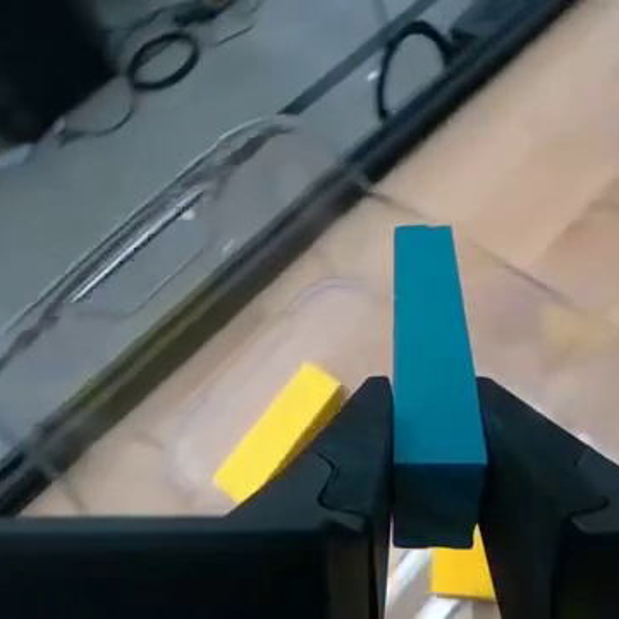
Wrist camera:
Grasp planning: width of the blue bar block near x=429, y=336, in metres? Reply in plain English.
Around 0.014 m, I'd say.

What's the depth of the blue bar block near x=429, y=336 in this frame, in metres? Reply in plain English.
About 0.104 m from the camera.

